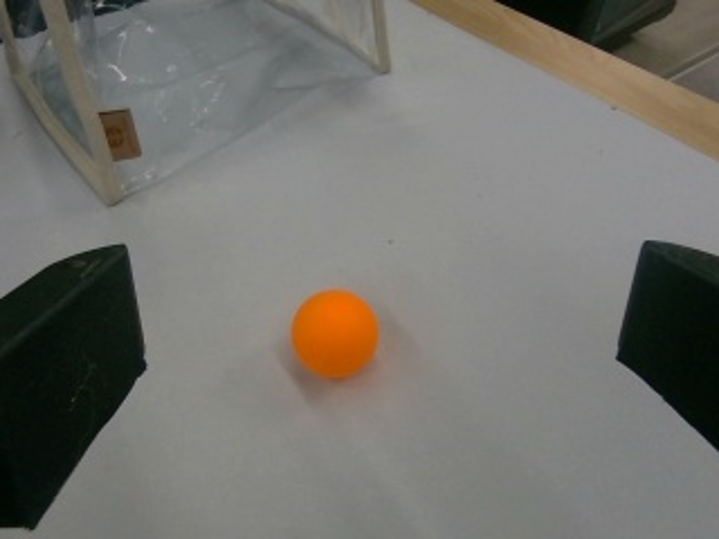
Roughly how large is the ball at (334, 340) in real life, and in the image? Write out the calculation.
True size: about 3.9 cm
Opposite edges: (334, 290), (334, 378)
Apparent size = 378 - 290 = 88 px
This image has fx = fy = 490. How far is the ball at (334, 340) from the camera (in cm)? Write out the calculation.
Distance = focal length * true size / apparent size = 490 * 3.9 / 88 = 21.7 cm
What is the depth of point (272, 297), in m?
0.263
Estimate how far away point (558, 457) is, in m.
0.207
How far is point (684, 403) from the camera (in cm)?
7.7
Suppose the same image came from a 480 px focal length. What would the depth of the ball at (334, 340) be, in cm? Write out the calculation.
Distance = focal length * true size / apparent size = 480 * 3.9 / 88 = 21.3 cm
